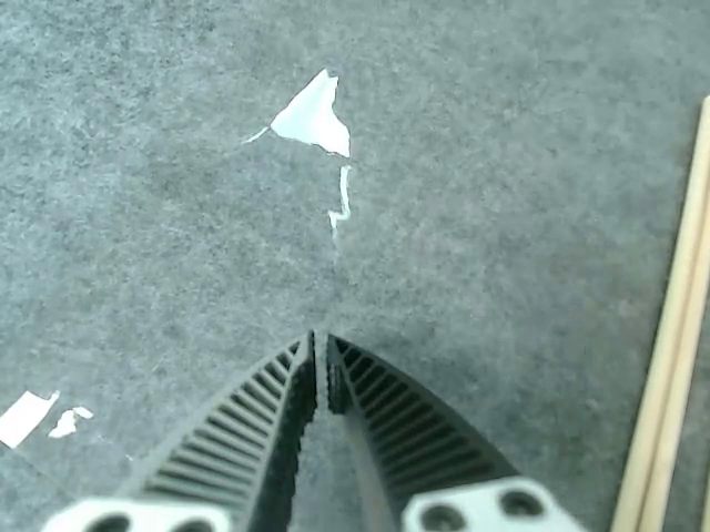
[request] What is the depth value of pixel (650, 426)?
[reply] ~0.144 m
[request] How far into the scene is the torn white scrap @ (313, 114), counting from the camera?
[reply] ~0.175 m
[request] Does the camera see pixel (685, 187) from a shorter distance than pixel (337, 378)? Write 1 for yes and 0 for no.
[reply] 0
[request] what depth is pixel (394, 470) at
[reply] ~0.083 m
[request] the camera and pixel (703, 274) more than 0.3 m apart? Write 1 for yes and 0 for no.
[reply] 0
